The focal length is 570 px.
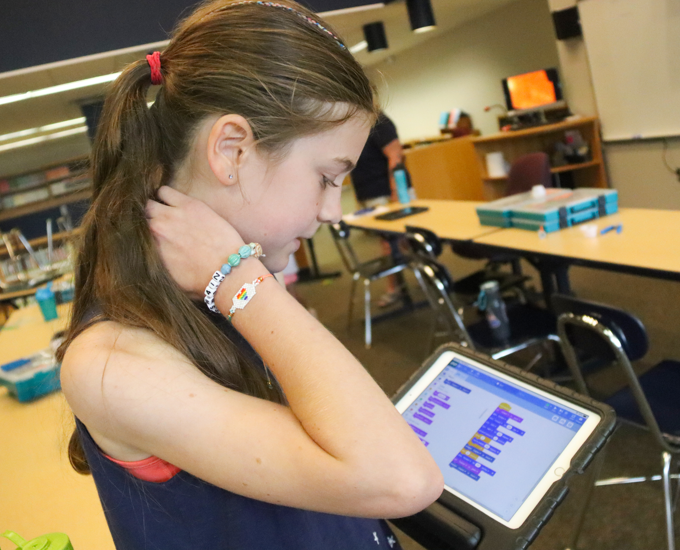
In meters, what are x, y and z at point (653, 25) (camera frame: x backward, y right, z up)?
(-4.13, 2.27, 1.80)

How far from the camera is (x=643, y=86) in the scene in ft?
14.5

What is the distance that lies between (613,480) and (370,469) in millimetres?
1657

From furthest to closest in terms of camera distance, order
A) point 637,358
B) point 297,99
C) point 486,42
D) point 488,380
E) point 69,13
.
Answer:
point 486,42
point 69,13
point 637,358
point 488,380
point 297,99

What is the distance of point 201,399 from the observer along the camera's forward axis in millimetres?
582

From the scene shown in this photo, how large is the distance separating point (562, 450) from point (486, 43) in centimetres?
892

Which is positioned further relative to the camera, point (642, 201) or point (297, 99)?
point (642, 201)

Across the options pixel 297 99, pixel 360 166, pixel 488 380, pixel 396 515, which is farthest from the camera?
pixel 360 166

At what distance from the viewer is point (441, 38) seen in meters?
9.61

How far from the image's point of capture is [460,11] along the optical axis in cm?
779

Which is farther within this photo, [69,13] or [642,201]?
[642,201]

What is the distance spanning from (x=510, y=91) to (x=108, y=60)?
4.38m

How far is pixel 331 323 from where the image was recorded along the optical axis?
4.58m

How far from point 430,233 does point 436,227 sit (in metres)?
0.30

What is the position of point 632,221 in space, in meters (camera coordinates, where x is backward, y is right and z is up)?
(-2.46, 1.26, 0.23)

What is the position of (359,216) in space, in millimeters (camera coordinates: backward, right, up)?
(-4292, 149, 436)

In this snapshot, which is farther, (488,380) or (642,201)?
(642,201)

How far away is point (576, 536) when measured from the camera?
1.79 m

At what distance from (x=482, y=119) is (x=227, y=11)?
9.07 metres

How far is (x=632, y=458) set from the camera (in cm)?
215

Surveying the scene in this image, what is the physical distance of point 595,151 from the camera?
17.0 feet

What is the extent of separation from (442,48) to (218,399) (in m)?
10.1

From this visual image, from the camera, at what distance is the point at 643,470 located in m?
2.07
